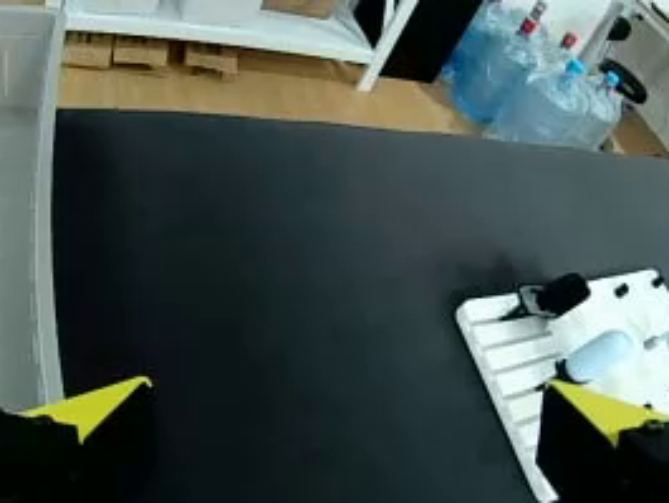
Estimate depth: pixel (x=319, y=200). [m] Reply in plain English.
From the lens, pixel (x=319, y=200) is about 0.391 m away.

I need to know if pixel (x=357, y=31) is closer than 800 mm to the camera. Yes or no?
no

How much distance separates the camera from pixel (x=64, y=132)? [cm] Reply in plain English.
Pixel (x=64, y=132) sits 33.3 cm from the camera.

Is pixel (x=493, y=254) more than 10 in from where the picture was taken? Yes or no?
yes

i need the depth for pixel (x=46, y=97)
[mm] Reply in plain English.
The camera is separated from pixel (x=46, y=97) by 247 mm.

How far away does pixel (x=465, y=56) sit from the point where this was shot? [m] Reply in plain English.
Looking through the camera, pixel (x=465, y=56) is about 2.007 m away.

